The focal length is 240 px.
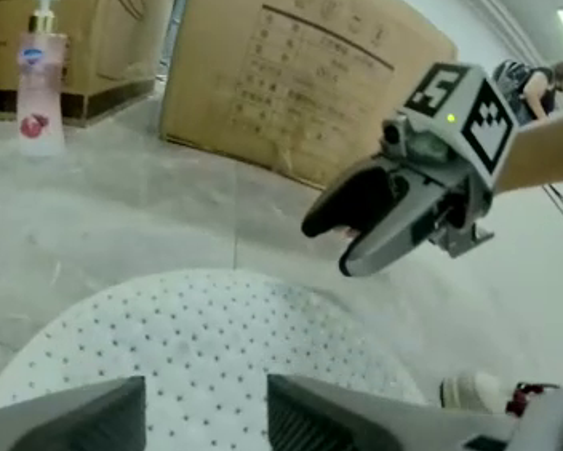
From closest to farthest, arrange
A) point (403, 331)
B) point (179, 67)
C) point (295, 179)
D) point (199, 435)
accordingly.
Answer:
point (199, 435), point (403, 331), point (179, 67), point (295, 179)

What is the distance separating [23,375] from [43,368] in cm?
1.4

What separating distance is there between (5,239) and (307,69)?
514 mm

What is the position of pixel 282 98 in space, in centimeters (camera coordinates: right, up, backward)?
(1.0, 24.1, -45.1)

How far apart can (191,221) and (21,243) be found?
183mm

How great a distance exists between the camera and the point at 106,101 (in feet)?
1.458

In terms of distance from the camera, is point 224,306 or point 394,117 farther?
point 394,117

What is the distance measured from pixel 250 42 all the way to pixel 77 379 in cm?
51.2

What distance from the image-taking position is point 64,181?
0.227 meters

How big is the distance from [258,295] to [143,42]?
78.9 centimetres

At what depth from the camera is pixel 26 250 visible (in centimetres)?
13.4

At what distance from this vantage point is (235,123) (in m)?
0.462

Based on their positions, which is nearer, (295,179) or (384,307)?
(384,307)

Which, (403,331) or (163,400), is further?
(403,331)

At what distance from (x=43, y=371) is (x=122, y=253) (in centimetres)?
12.4

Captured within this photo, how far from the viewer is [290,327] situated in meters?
0.210

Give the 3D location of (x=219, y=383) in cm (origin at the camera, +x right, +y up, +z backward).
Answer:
(-3.8, -10.8, -14.0)

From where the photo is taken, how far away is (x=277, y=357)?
0.585ft

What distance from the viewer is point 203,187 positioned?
35.2 cm

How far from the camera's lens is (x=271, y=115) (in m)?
0.467

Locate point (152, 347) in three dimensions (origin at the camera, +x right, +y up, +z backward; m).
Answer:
(-0.085, -0.084, -0.135)

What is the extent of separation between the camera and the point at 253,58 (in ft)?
1.312

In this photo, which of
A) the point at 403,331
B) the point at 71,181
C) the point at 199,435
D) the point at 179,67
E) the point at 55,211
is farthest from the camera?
the point at 179,67
